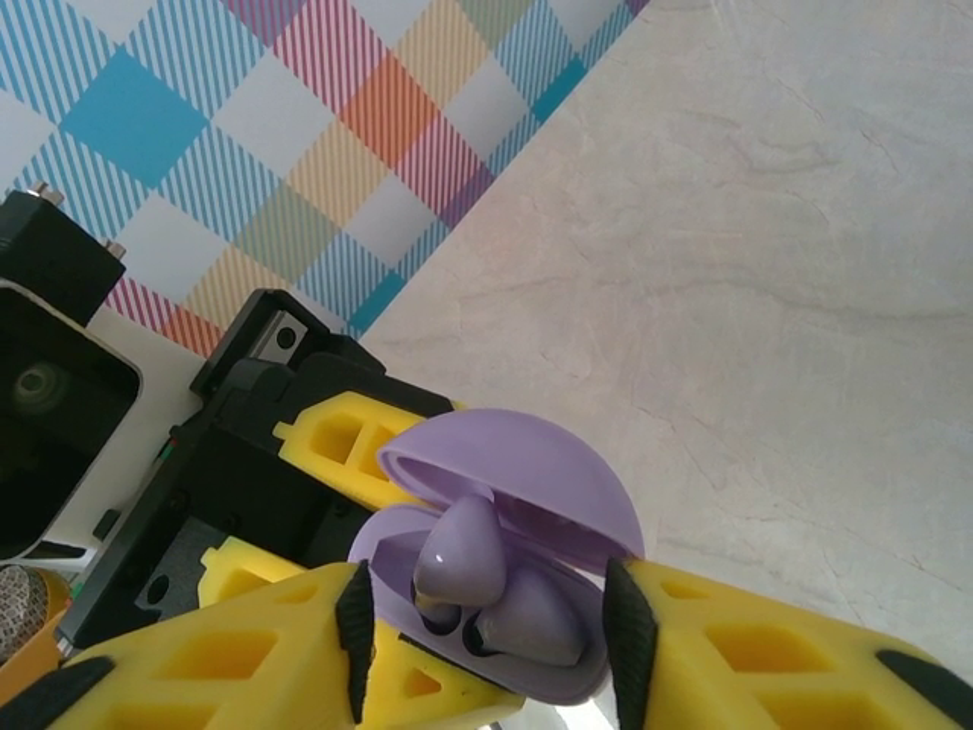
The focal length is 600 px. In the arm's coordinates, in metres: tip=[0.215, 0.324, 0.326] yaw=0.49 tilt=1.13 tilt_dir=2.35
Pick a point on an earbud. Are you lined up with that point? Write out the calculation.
Earbud: pixel (532, 624)
Where the gripper would land if lowered straight down: (496, 595)
Offset right in the image ≈ 0.001 m
Offset up in the image ≈ -0.003 m
Image right, in the arm's axes = (cos(yaw), sin(yaw)) = (cos(0.49), sin(0.49)) = (0.882, 0.471)
Image up, in the arm's axes = (-sin(yaw), cos(yaw)) = (-0.471, 0.882)
Move = offset right × image right + offset up × image up = 0.001 × (0.882, 0.471) + (-0.003) × (-0.471, 0.882) = (0.002, -0.002) m
Target = tip + move = (0.215, 0.324) + (0.002, -0.002) = (0.217, 0.322) m
Distance to move = √(0.002² + (-0.002)²) = 0.003 m
Lined up (within 0.02 m)? 0.003 < 0.02, so yes
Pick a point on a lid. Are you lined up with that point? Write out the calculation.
Lid: pixel (555, 493)
Where the gripper would land if lowered straight down: (496, 595)
Offset right in the image ≈ 0.012 m
Offset up in the image ≈ 0.014 m
Image right, in the arm's axes = (cos(yaw), sin(yaw)) = (cos(0.49), sin(0.49)) = (0.882, 0.471)
Image up, in the arm's axes = (-sin(yaw), cos(yaw)) = (-0.471, 0.882)
Move = offset right × image right + offset up × image up = 0.012 × (0.882, 0.471) + 0.014 × (-0.471, 0.882) = (0.004, 0.018) m
Target = tip + move = (0.215, 0.324) + (0.004, 0.018) = (0.219, 0.342) m
Distance to move = √(0.004² + 0.018²) = 0.018 m
Lined up (within 0.02 m)? 0.018 < 0.02, so yes
